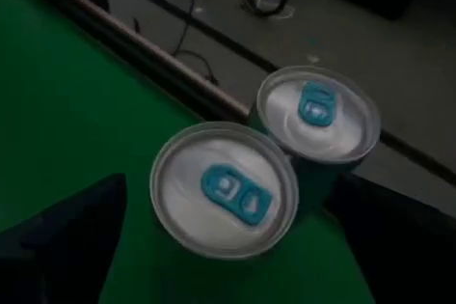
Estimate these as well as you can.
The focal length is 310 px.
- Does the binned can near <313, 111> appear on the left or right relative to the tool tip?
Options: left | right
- right
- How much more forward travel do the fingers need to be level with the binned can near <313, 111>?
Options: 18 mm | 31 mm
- 31 mm
